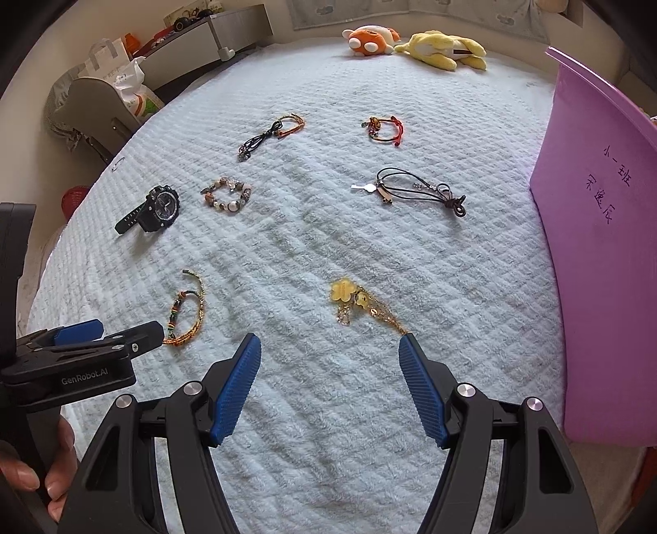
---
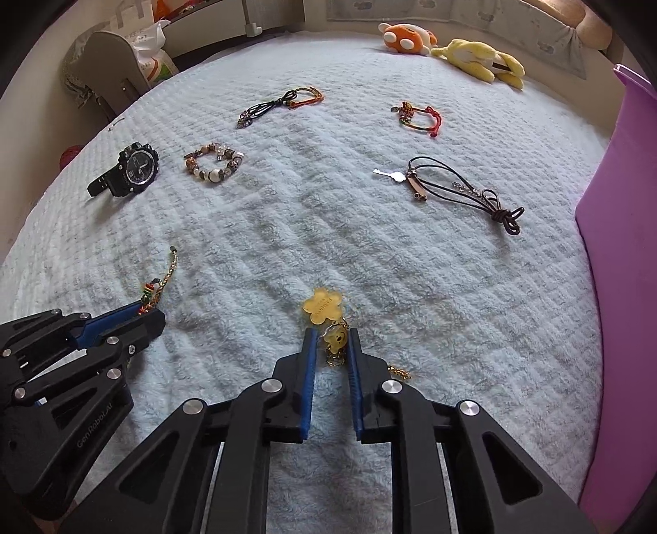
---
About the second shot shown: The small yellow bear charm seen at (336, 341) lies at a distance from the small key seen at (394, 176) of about 13.2 cm.
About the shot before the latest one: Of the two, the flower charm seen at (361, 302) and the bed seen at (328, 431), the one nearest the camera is the bed.
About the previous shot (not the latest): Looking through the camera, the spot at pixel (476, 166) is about 24.8 cm away.
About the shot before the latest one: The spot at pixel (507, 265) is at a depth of 18.9 cm.
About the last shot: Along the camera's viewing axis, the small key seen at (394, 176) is 17.7 cm out.
